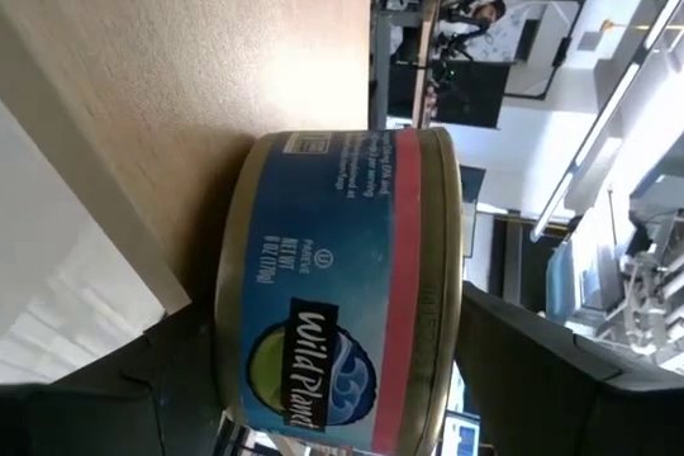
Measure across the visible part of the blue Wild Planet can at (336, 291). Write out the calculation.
Real size ≈ 4.7 cm
Edge pixels: (217, 291), (460, 291)
Size in the image = 460 − 217 = 243 px
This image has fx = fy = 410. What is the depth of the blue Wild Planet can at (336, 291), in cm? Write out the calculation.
Depth = focal length × real size ÷ size in the image = 410 × 4.7 ÷ 243 = 7.9 cm
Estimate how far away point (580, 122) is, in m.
4.010
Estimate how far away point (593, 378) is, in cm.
5.8
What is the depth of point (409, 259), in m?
0.079
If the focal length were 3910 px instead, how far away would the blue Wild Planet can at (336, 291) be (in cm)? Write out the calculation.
Depth = focal length × real size ÷ size in the image = 3910 × 4.7 ÷ 243 = 75.6 cm
